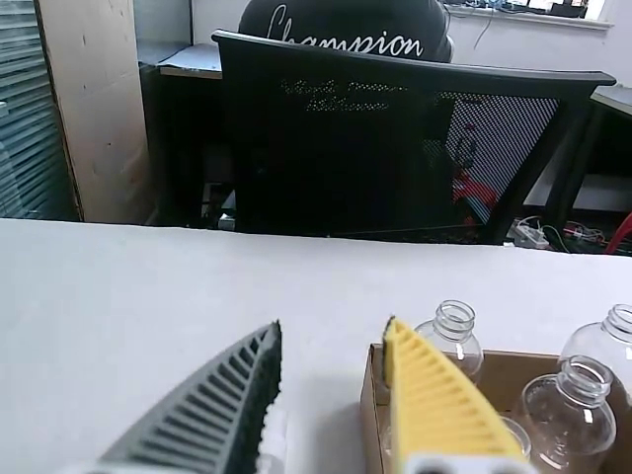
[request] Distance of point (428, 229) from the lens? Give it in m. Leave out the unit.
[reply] 0.660
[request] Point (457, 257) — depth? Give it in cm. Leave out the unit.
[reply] 46.2
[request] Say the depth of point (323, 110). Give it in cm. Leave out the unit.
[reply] 57.2
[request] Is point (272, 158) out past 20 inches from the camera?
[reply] Yep
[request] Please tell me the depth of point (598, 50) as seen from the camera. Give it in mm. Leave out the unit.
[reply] 1582
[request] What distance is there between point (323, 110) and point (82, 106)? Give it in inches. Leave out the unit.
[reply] 24.4
